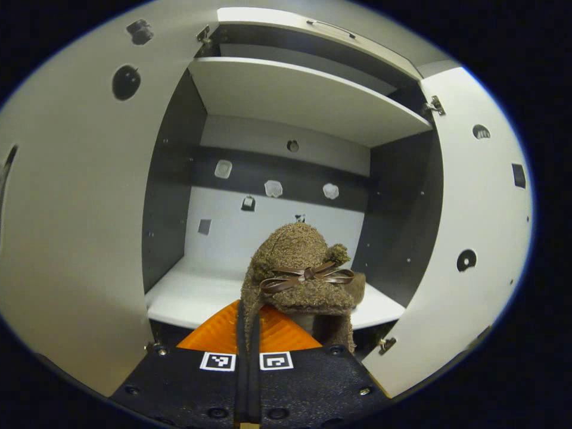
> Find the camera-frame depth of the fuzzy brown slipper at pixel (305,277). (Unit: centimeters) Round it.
13cm
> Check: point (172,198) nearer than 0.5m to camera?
Yes
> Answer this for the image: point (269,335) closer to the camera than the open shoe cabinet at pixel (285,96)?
Yes
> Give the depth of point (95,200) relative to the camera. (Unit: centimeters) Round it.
9cm
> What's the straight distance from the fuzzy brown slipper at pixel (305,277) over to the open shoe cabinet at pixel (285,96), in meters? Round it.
0.37m
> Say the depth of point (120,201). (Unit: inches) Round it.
5in
